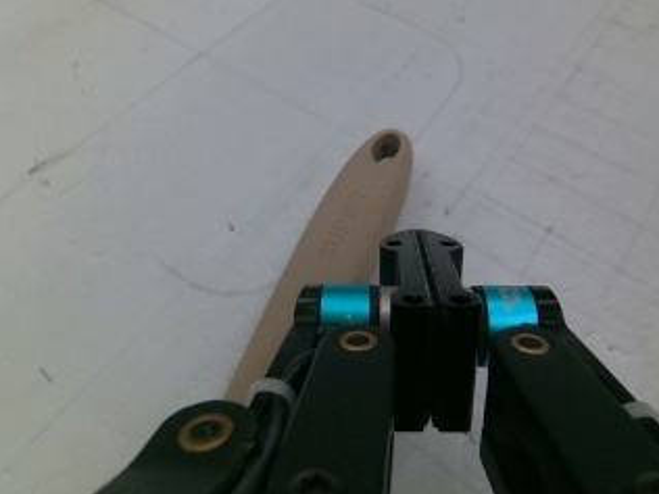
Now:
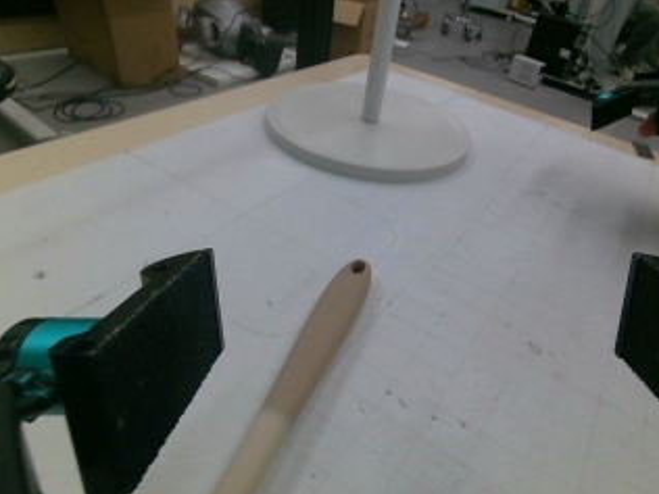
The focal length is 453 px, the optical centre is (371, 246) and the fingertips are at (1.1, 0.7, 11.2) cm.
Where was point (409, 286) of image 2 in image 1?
[486, 173]
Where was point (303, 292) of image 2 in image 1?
[292, 200]
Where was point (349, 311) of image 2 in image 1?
[370, 234]
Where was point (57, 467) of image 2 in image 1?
out of view
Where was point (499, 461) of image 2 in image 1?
out of view
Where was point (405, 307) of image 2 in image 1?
[477, 218]
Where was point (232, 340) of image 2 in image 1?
[164, 308]
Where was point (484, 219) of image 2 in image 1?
[629, 21]
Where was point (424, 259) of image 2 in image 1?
[514, 113]
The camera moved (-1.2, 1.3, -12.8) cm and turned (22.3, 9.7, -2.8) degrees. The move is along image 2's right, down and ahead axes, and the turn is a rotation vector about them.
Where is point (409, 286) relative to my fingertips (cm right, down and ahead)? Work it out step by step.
Same point in image 1: (486, 173)
Lens distortion: small
Without the rotation = (486, 173) rotated by (-22.3, -9.7, 2.8) degrees = (406, 356)
Shift in y = 356 - 286 = 70 px
Pixels from centre = 356 - 246 = 110 px
Depth = (focal length × move down - pixels from centre × move ahead) / shift = (453 × 1.3 - 110 × (-12.8)) / 70 = (588.9 - (-1408)) / 70 = 1996.9 / 70 = 28.5 cm
Right of the camera = (x - centre x) × depth / focal length = (409 - 371) × 28.5 / 453 = 2.4 cm
Down from the camera = (y - centre y) × depth / focal length = (286 - 246) × 28.5 / 453 = 2.5 cm
Offset = (right, down, depth) - fingertips = (2.4, 2.5, 28.5) - (1.1, 0.7, 11.2) = (1.3, 1.8, 17.3) cm
Between the fingers? no
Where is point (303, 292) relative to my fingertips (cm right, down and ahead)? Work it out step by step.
Same point in image 1: (292, 200)
Lens distortion: small
Without the rotation = (292, 200) rotated by (-22.3, -9.7, 2.8) degrees = (202, 376)
Shift in x = 202 - 303 = -101 px
Pixels from centre = 202 - 371 = -169 px
Depth = (focal length × move right - pixels from centre × move ahead) / shift = (453 × (-1.2) - (-169) × (-12.8)) / (-101) = (-543.6 - 2163.2) / (-101) = -2706.8 / (-101) = 26.8 cm
Right of the camera = (x - centre x) × depth / focal length = (303 - 371) × 26.8 / 453 = -4.0 cm
Down from the camera = (y - centre y) × depth / focal length = (292 - 246) × 26.8 / 453 = 2.7 cm
Offset = (right, down, depth) - fingertips = (-4.0, 2.7, 26.8) - (1.1, 0.7, 11.2) = (-5.1, 2.0, 15.6) cm
Between the fingers? no
